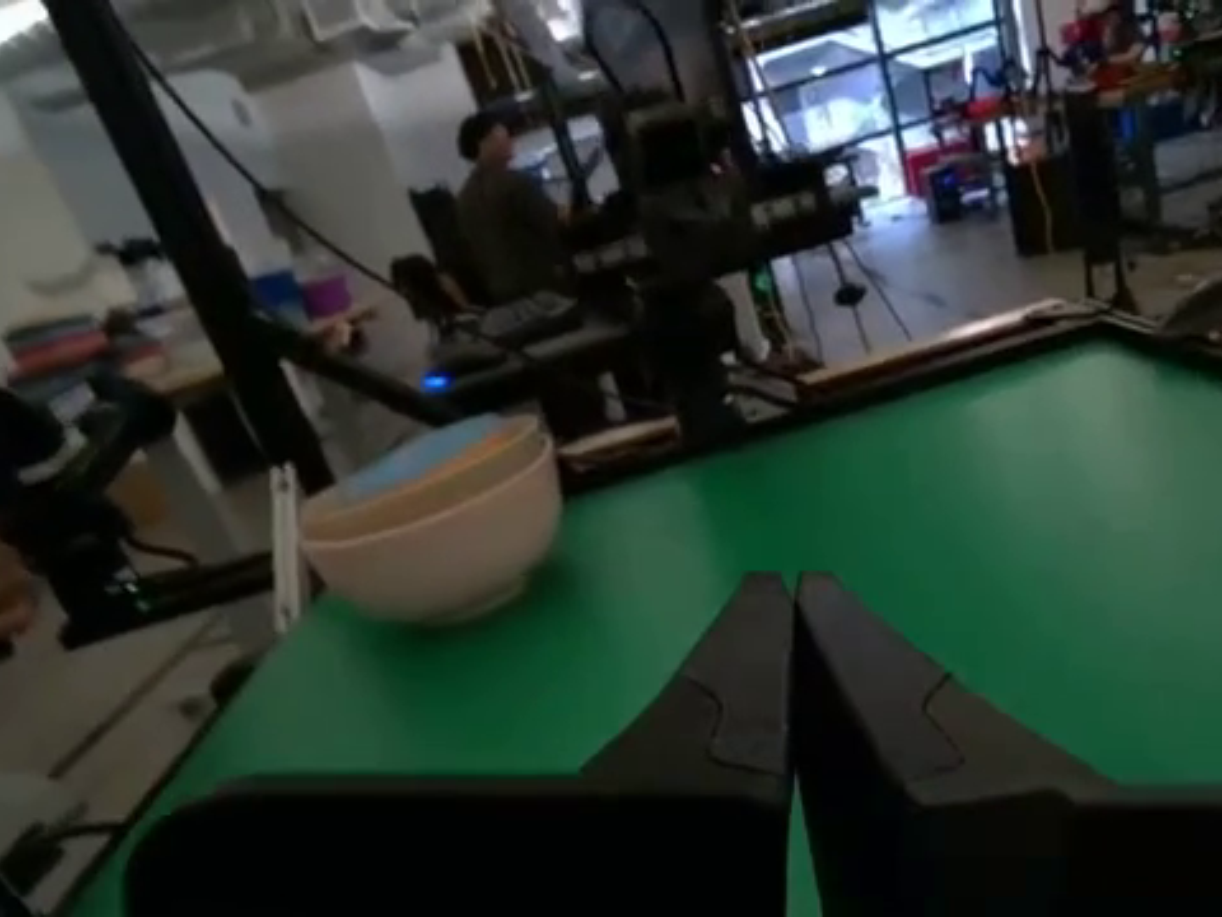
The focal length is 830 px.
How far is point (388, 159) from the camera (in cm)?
444.4
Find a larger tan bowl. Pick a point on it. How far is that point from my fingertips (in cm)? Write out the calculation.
Where the fingertips would meet: pixel (785, 603), depth ≈ 10.9 cm
Larger tan bowl: pixel (436, 571), depth ≈ 50.6 cm
Ahead = object depth − fingertip depth = 50.6 − 10.9 = 39.7 cm
Right of the fingertips ≈ -17.5 cm
Down from the fingertips ≈ 4.9 cm
Total distance = √(ahead² + right² + down²) = √(39.7² + (-17.5)² + 4.9²) = 43.7 cm
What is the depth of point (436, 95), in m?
4.438
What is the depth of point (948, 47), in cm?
447.4
